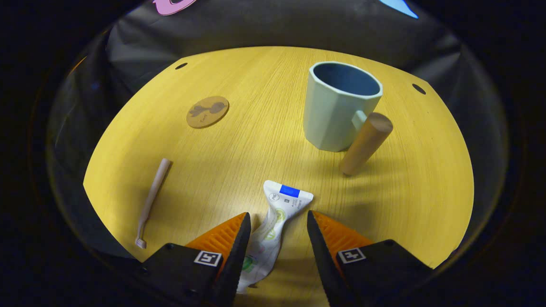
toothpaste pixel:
[277, 214]
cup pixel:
[339, 105]
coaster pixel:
[207, 112]
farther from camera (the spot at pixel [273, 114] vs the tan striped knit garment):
not found
